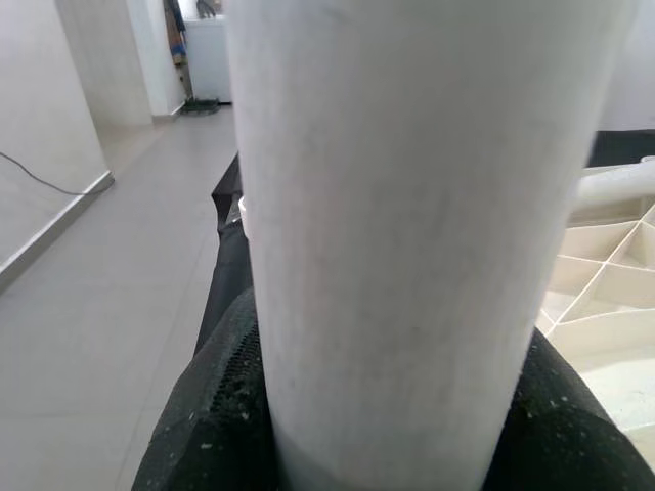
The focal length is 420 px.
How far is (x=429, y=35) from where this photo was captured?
43 mm

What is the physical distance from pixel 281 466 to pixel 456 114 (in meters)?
0.06

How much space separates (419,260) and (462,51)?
0.03 m

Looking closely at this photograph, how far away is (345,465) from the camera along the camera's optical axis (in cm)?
5.7

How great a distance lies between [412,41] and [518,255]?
1.22 inches

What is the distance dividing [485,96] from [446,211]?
0.01 meters

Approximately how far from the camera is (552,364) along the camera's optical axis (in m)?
0.07

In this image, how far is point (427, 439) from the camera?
5.5 cm

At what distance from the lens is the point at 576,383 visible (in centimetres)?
6.5

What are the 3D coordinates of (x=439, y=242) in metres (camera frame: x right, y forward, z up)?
(0.014, 0.053, 0.000)

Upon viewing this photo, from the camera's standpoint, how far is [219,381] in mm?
60

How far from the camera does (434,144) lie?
0.05 m

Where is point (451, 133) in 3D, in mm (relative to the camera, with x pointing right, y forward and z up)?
(14, 47, 12)

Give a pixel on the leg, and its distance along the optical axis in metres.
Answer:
[410, 204], 0.051 metres

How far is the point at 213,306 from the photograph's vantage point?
32.4 centimetres
